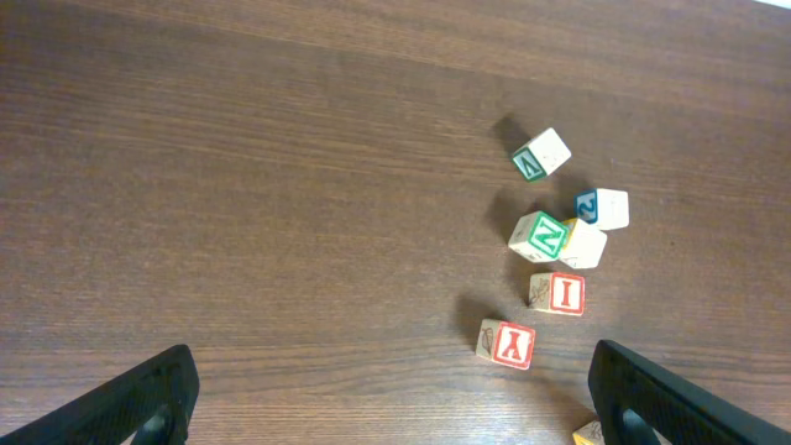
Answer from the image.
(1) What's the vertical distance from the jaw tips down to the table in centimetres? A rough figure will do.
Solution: 22 cm
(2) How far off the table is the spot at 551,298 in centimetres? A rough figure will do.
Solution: 3 cm
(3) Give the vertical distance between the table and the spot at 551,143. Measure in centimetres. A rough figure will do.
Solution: 3 cm
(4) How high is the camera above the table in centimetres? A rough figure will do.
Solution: 31 cm
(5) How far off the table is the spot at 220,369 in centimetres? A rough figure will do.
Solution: 0 cm
